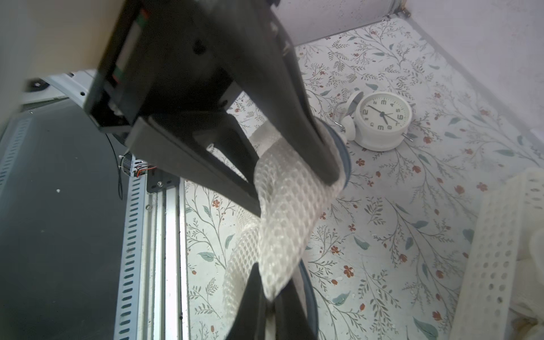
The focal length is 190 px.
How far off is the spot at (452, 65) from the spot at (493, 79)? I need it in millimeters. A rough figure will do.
89 mm
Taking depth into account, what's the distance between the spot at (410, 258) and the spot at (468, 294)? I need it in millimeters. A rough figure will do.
74 mm
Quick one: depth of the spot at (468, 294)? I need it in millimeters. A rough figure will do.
273 mm
